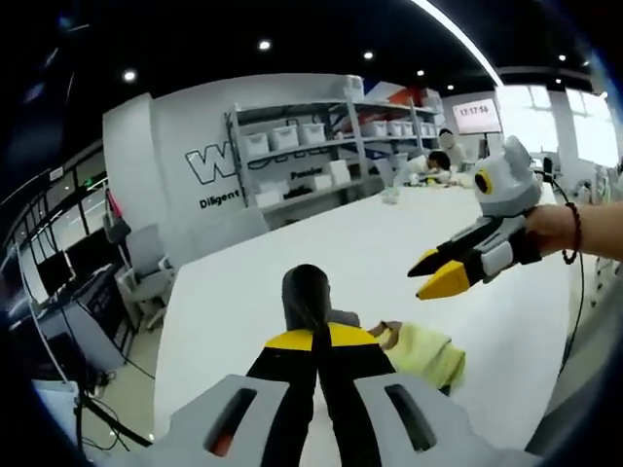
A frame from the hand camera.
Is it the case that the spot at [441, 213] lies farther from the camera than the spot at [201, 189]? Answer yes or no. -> no
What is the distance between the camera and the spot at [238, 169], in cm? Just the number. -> 240
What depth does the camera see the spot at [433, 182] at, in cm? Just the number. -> 131
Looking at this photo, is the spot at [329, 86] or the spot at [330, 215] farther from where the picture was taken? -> spot at [329, 86]
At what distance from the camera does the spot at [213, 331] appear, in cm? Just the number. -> 41
